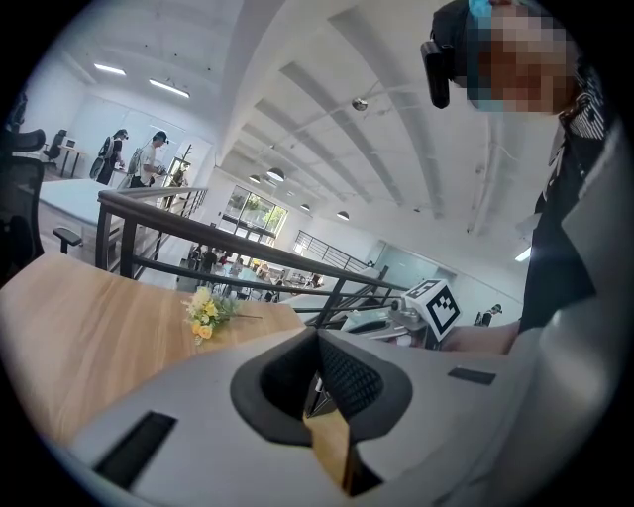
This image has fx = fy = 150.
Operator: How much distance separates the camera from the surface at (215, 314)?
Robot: 42.8 cm or so.
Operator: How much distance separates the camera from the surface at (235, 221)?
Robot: 602.2 cm or so.
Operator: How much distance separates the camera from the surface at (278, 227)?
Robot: 666.4 cm or so.
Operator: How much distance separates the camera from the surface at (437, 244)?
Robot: 388.7 cm or so.
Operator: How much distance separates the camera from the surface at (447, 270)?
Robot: 366.7 cm or so.
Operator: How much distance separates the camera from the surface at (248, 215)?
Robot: 615.4 cm or so.
